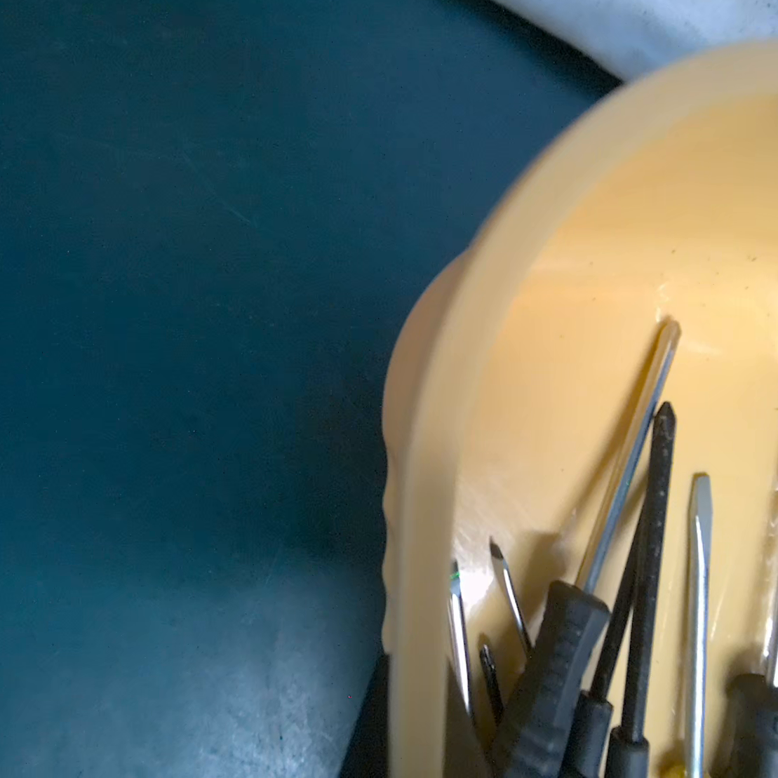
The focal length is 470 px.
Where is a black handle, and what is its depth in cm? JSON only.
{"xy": [538, 715], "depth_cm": 11.2}
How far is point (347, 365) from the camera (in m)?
0.14
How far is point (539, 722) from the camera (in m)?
0.11
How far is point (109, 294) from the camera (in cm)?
12.8
